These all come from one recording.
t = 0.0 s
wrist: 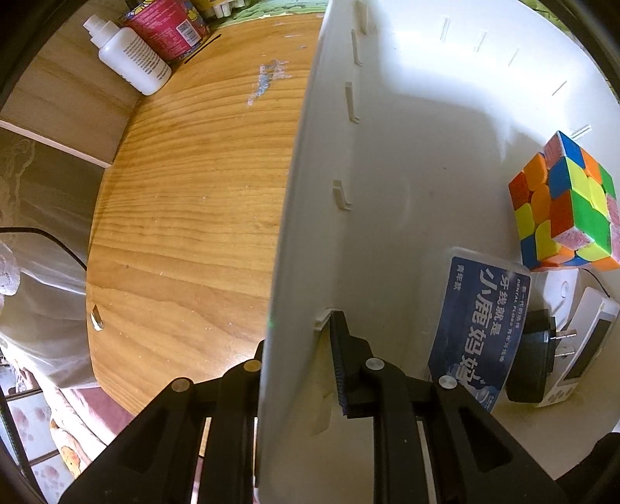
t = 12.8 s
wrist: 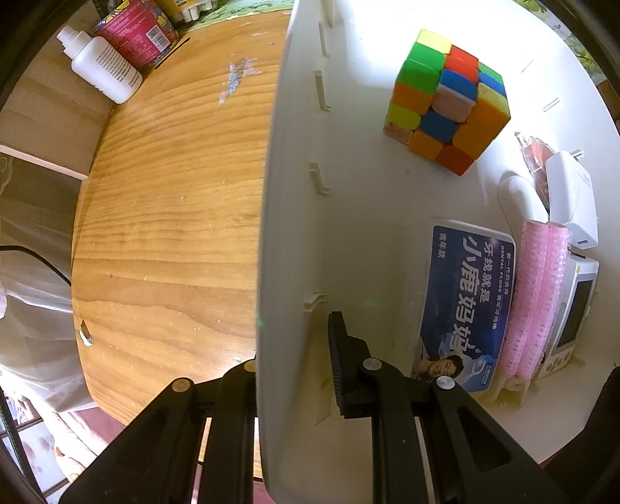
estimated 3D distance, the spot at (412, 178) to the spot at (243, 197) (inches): 5.5
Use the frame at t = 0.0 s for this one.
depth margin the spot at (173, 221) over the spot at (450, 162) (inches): 2.5
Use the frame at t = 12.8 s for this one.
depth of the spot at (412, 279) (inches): 6.5
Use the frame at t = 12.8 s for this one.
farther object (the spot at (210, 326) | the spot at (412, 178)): spot at (210, 326)
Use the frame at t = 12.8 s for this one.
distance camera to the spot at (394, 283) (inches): 6.6
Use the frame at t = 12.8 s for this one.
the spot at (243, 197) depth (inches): 7.7
